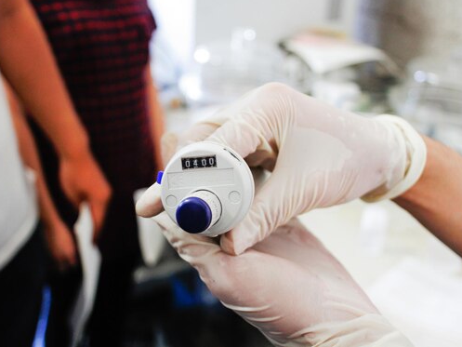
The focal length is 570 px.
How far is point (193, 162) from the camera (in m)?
0.317
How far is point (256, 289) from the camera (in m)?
0.346
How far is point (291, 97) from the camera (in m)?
0.387
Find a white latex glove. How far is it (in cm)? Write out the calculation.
Position in the image: (305, 156)
Endpoints: (168, 156), (422, 153)
Size in the image = √((422 − 168)² + (156 − 153)²) = 254 px
Physical size ≈ 17.0 cm
Distance = focal length × physical size / size in the image = 570 × 17.0 / 254 = 38.1 cm
